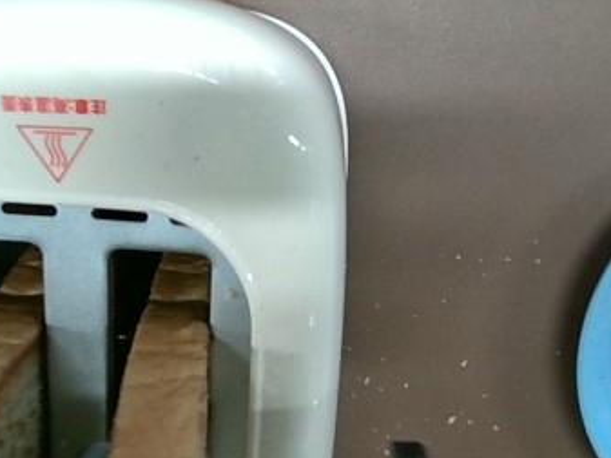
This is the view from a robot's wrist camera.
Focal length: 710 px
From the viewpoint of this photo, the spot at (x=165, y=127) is 15.7cm away.
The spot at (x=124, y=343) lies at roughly 18.4cm from the camera.
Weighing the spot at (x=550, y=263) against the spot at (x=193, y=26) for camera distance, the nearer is the spot at (x=193, y=26).
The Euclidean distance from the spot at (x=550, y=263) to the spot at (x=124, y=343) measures 21.8cm.
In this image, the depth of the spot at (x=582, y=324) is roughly 33.6cm.
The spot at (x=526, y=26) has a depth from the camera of 30.3cm.
